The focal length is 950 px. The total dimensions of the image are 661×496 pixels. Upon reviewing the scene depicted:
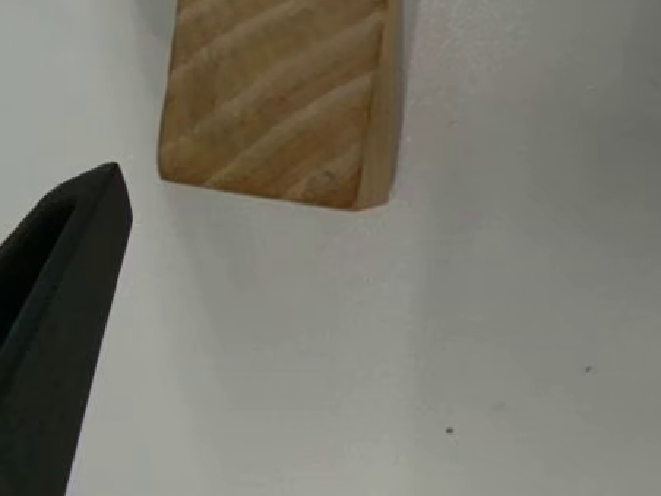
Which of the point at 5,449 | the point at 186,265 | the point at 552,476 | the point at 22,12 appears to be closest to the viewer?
the point at 5,449

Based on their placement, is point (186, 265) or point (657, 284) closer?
point (657, 284)

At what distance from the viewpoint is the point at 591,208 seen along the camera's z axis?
138 millimetres

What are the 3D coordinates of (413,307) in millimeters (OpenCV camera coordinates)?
(15, 11, 167)

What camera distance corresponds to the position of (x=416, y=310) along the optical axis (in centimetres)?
16.8

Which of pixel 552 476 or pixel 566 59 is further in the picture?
pixel 552 476

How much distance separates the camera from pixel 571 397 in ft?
0.576

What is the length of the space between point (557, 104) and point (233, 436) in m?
0.126

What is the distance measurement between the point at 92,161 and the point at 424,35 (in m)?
0.064

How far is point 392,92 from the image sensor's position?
4.82 inches

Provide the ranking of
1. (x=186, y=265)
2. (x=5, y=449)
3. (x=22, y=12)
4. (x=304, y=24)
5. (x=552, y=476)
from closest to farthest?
(x=5, y=449), (x=304, y=24), (x=22, y=12), (x=186, y=265), (x=552, y=476)

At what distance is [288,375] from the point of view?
0.195 metres

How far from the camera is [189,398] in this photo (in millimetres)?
212

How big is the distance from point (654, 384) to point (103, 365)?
0.379ft

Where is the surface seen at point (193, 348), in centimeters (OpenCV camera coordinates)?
(-2.7, 2.0, 19.6)

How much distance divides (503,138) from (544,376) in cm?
5.9

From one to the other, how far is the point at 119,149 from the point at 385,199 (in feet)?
0.151

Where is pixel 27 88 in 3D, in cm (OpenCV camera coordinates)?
(-4.6, -2.5, 15.0)

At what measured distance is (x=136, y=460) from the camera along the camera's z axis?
0.797 feet

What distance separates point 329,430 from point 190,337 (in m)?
0.038

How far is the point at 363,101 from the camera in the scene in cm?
11.2

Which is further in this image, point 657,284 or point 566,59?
point 657,284

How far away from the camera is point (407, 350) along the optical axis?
17.7cm
